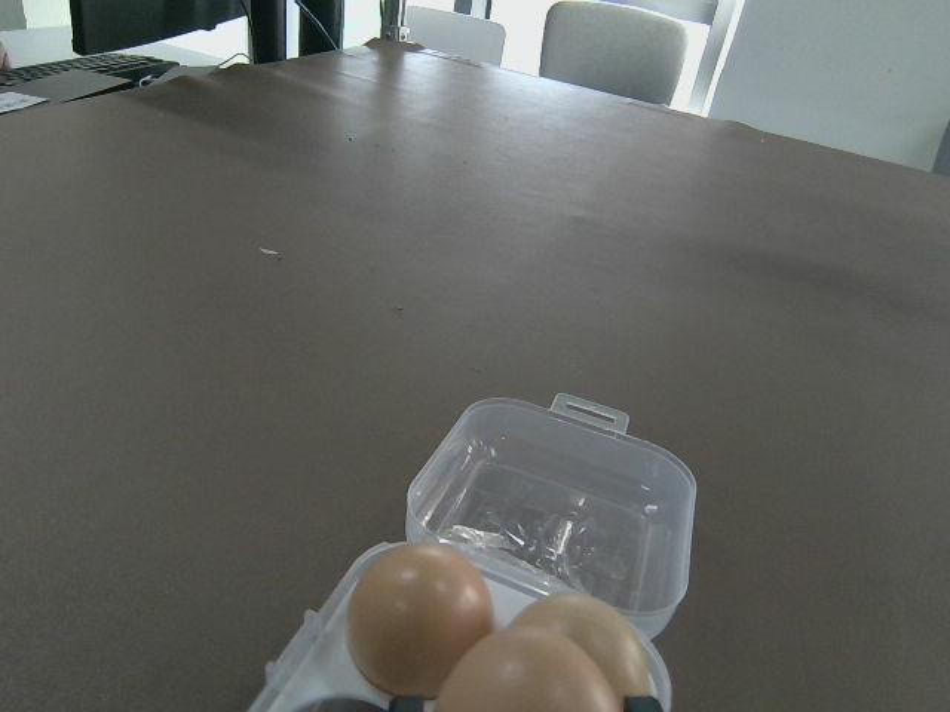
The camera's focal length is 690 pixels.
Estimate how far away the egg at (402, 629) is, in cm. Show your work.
Real span ≈ 4.1 cm
Opposite edges: (364, 674), (465, 558)
Span in pixels = √((465 − 364)² + (674 − 558)²) = 154 px
Depth = focal length × real span / span in pixels = 690 × 4.1 / 154 = 18.4 cm
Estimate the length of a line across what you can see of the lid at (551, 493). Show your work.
Real span ≈ 10.4 cm
Opposite edges: (437, 451), (689, 544)
Span in pixels = √((689 − 437)² + (544 − 451)²) = 269 px
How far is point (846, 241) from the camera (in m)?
0.66
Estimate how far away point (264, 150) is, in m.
0.63
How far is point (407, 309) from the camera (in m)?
0.42
